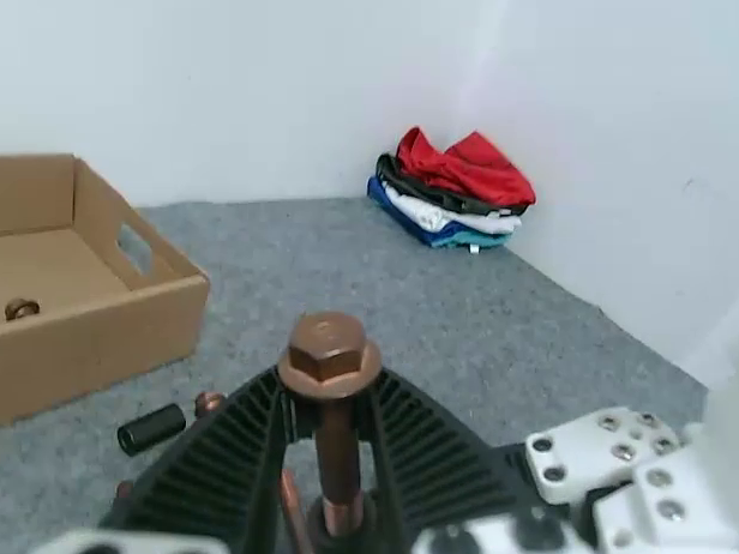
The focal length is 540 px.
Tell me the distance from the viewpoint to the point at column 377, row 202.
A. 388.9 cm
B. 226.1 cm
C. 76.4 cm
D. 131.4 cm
C. 76.4 cm
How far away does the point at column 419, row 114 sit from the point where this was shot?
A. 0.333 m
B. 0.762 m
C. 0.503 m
B. 0.762 m
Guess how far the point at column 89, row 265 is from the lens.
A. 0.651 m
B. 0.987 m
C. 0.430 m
C. 0.430 m
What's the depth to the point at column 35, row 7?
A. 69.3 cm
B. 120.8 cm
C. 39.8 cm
C. 39.8 cm
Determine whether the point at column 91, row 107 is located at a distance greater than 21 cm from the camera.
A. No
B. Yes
B. Yes
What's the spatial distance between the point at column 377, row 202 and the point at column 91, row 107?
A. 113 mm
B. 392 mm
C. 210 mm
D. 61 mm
B. 392 mm
